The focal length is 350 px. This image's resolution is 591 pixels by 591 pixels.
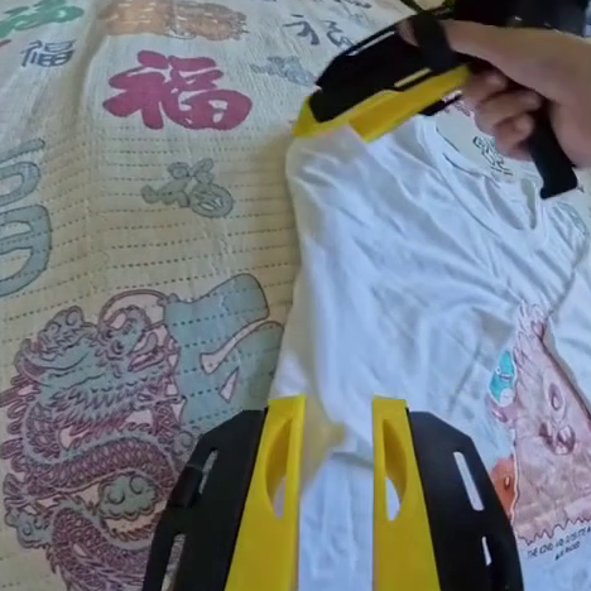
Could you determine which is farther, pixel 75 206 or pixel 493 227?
pixel 493 227

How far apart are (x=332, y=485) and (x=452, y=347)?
0.16m

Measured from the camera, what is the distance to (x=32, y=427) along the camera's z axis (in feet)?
0.55

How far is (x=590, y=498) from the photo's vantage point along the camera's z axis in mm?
251

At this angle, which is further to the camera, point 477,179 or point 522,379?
point 477,179

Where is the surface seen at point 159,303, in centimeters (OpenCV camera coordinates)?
(-8.8, 0.2, 22.6)

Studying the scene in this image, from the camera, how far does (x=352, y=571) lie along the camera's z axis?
0.17m

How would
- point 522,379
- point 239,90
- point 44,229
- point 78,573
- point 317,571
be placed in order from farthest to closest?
point 239,90 > point 522,379 > point 44,229 > point 317,571 > point 78,573

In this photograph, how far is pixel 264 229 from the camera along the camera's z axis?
0.921ft

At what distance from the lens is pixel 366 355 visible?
0.829ft

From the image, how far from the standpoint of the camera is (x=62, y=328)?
0.20 meters

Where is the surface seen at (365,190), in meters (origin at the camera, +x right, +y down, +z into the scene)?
(0.064, -0.103, 0.336)

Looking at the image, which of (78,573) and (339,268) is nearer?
(78,573)

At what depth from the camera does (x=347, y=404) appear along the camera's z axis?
0.23 metres

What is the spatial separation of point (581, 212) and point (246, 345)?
715 millimetres

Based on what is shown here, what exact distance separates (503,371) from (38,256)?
38.8 cm

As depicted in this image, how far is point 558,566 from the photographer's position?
0.669 ft

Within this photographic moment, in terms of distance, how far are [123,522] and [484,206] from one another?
1.547ft

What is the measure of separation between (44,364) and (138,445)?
3.09 inches

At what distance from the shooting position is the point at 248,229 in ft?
0.91

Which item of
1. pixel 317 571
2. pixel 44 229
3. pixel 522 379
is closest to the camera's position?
pixel 317 571

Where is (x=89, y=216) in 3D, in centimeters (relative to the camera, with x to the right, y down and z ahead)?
(-15.0, -6.4, 24.0)
